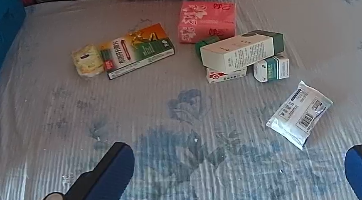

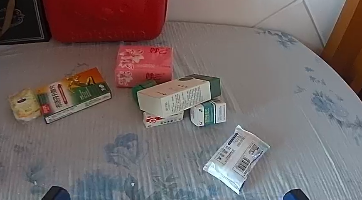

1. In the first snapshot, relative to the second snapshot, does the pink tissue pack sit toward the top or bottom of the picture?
top
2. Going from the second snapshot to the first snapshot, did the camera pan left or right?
left
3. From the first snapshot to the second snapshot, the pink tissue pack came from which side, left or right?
right
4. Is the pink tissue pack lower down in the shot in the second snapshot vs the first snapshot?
yes
